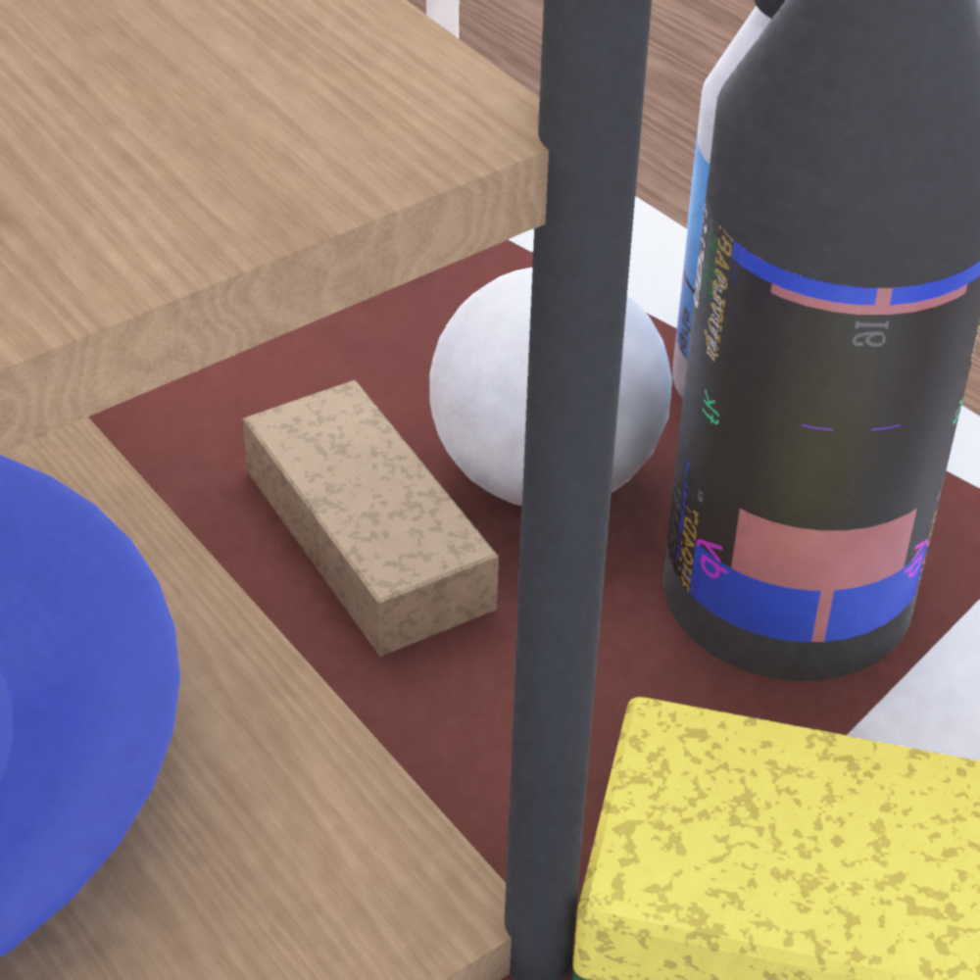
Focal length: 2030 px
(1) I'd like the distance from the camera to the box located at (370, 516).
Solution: About 0.538 m
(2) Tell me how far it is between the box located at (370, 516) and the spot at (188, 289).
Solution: About 0.258 m
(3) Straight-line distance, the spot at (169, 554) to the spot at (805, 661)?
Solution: About 0.169 m
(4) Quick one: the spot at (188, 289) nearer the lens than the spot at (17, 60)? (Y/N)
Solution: Y
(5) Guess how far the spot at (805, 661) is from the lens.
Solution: About 0.522 m
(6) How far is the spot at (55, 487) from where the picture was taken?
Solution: About 0.524 m
